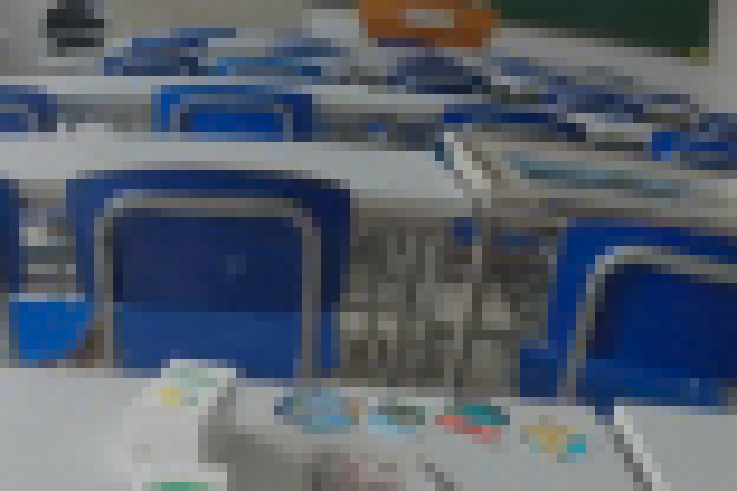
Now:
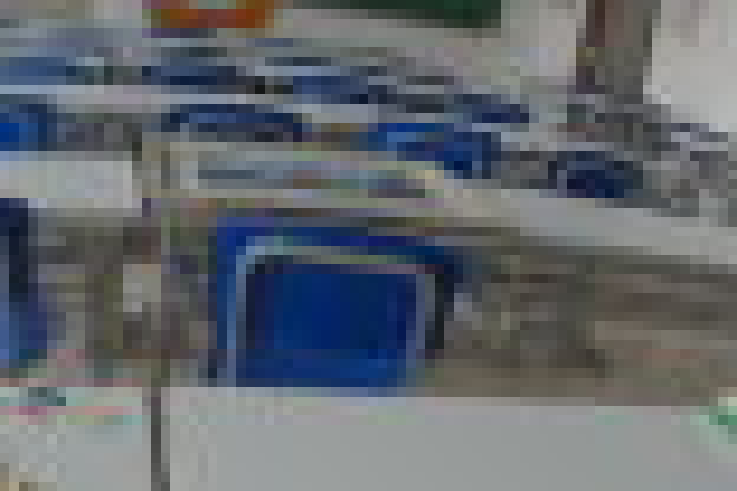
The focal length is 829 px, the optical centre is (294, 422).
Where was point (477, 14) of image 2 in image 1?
[685, 38]
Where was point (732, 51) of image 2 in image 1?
out of view
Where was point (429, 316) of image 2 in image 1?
out of view
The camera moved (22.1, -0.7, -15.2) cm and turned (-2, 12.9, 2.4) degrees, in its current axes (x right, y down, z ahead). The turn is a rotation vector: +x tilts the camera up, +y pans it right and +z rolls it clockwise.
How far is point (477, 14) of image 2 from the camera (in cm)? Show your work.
Same point in image 1: (685, 38)
Lens distortion: too large to triangulate
Depth ≈ 700.3 cm
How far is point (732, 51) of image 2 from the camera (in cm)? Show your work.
Same point in image 1: out of view, so can't triangulate
Depth ≈ 475.4 cm
